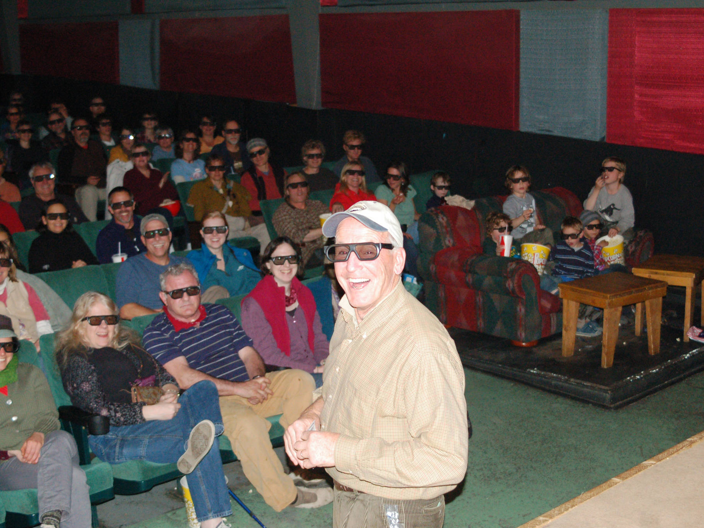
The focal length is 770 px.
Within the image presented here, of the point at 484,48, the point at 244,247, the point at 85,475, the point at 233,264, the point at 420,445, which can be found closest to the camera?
the point at 420,445

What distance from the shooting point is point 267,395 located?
3.79 m

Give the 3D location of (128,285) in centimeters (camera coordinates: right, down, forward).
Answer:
(-132, 13, 460)

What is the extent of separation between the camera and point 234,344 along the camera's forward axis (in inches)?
156

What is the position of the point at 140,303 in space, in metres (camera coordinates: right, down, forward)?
(-1.26, 0.23, 4.62)

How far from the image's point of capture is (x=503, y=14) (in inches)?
285

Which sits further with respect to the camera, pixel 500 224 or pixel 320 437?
pixel 500 224

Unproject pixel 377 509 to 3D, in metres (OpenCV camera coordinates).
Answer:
(0.06, 0.60, 1.89)

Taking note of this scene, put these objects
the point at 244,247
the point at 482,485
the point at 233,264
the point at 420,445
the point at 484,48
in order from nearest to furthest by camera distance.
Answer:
the point at 420,445 → the point at 482,485 → the point at 233,264 → the point at 244,247 → the point at 484,48

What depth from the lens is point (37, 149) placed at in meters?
8.40

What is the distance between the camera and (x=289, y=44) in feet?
31.2

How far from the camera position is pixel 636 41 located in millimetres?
6383

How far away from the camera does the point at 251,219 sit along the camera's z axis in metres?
7.00

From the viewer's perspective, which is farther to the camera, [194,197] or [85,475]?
[194,197]

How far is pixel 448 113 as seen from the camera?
26.3 ft

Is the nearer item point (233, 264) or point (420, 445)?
point (420, 445)

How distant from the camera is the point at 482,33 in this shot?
295 inches

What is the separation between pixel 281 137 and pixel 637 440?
6.66 m

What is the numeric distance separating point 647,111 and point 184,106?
685cm

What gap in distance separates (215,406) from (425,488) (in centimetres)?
183

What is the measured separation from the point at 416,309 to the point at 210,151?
7.18 meters

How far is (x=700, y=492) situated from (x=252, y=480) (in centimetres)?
193

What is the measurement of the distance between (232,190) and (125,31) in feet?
20.7
